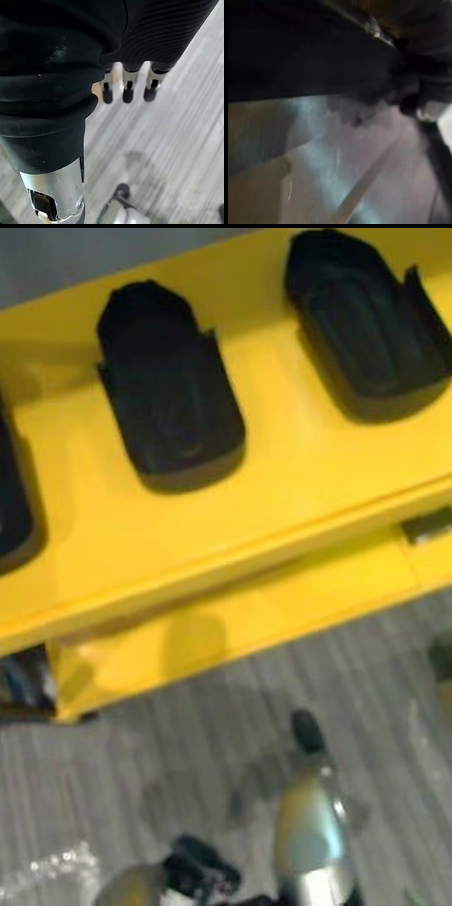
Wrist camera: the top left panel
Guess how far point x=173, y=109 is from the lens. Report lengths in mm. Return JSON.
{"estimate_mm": 594}
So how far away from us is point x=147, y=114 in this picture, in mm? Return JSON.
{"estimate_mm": 605}
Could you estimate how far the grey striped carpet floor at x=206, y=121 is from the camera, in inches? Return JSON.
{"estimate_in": 22.1}
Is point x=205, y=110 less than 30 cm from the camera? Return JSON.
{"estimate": false}
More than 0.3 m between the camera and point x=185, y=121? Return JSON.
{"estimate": true}
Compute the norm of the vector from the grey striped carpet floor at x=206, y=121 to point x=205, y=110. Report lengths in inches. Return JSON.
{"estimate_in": 1.7}
